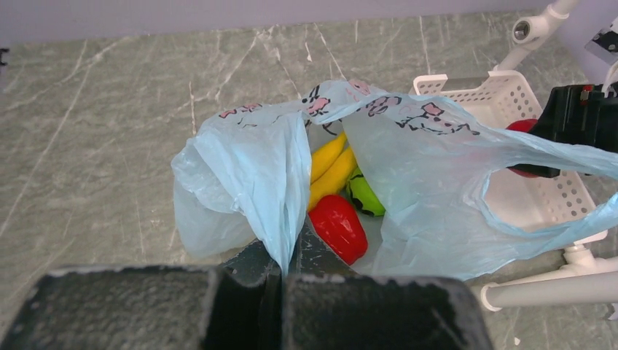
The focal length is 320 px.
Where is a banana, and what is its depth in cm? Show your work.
Pixel: (329, 185)
Opposite edges: (323, 174), (340, 190)
Size in the image = sqrt((340 - 323)^2 + (190 - 174)^2) = 23 px
Actual size: about 3.5 cm
Depth = focal length * actual size / size in the image = 320 * 3.5 / 23 = 48.7 cm
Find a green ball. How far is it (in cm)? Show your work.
Pixel: (361, 195)
Opposite edges: (350, 176), (374, 216)
Size in the image = sqrt((374 - 350)^2 + (216 - 176)^2) = 47 px
Actual size: about 6.7 cm
Depth = focal length * actual size / size in the image = 320 * 6.7 / 47 = 45.6 cm
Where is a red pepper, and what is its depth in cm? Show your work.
Pixel: (339, 231)
Opposite edges: (318, 203), (366, 251)
Size in the image = sqrt((366 - 318)^2 + (251 - 203)^2) = 68 px
Actual size: about 9.0 cm
Depth = focal length * actual size / size in the image = 320 * 9.0 / 68 = 42.4 cm
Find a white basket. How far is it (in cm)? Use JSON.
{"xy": [535, 203], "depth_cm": 53.1}
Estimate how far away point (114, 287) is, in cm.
3.3
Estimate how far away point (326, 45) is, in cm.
61.5
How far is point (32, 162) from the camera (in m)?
0.451
